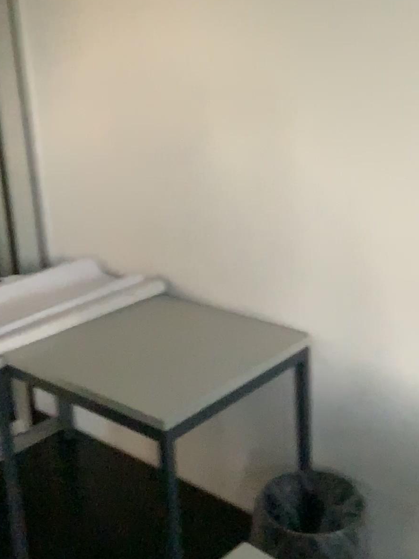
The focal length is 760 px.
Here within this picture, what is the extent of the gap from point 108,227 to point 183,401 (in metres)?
1.01

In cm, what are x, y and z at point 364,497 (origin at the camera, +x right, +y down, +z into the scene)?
(45, 63, 224)

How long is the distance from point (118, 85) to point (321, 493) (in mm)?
1427

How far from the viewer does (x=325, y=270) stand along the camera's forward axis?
2.11 m

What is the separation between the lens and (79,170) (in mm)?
2731

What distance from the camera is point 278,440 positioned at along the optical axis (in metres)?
2.44

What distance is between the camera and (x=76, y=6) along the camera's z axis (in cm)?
251

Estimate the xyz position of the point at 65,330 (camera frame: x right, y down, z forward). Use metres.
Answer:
(-0.42, 0.15, 2.27)

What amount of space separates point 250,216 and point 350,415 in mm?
642

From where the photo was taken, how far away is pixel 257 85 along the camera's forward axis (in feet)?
6.87

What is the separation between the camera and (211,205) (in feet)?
7.69

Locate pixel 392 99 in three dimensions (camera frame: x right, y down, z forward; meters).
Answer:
(0.45, -0.44, 1.83)

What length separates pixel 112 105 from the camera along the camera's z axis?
8.29 feet

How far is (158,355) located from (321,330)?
0.47 m

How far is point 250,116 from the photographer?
2144mm

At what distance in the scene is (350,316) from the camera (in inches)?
82.6

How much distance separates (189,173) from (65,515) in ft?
4.06
